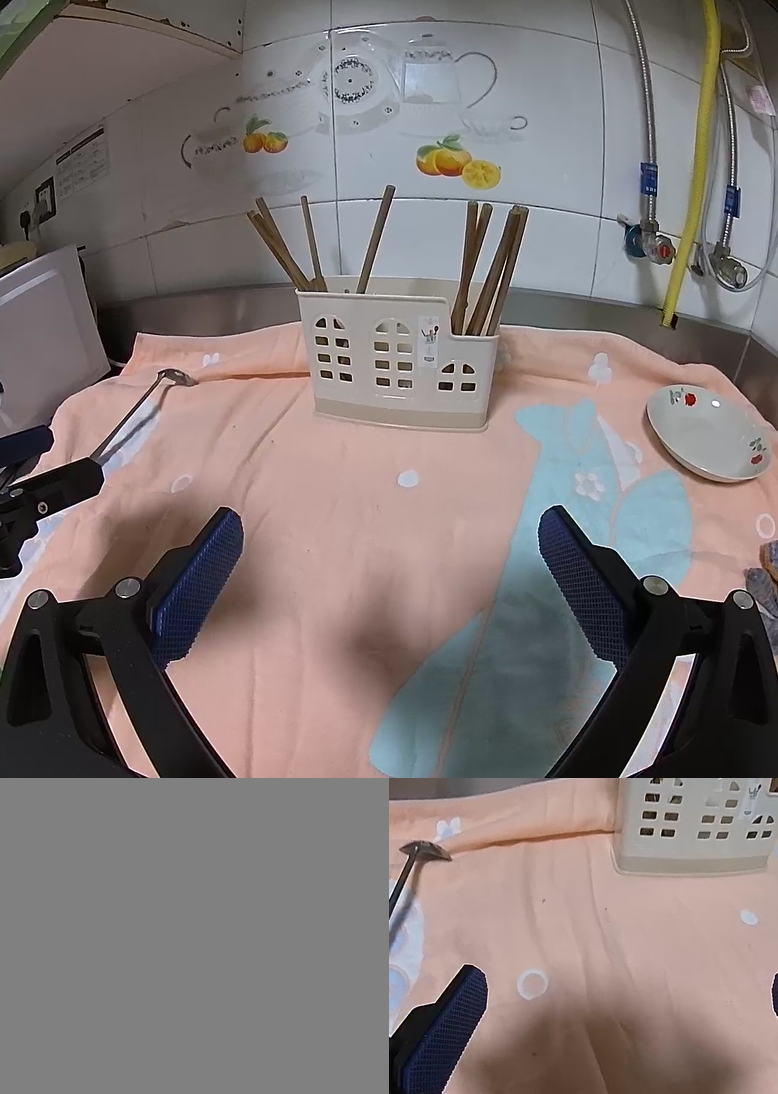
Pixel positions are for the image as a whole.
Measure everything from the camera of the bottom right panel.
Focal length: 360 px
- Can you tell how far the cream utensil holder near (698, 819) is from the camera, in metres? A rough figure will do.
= 0.33
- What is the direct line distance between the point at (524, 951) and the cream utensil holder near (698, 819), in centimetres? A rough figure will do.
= 21
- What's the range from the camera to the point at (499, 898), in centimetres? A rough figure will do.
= 34
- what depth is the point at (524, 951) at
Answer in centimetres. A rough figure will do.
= 30
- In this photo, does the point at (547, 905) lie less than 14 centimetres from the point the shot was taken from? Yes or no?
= No.
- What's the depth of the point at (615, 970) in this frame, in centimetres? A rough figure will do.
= 29
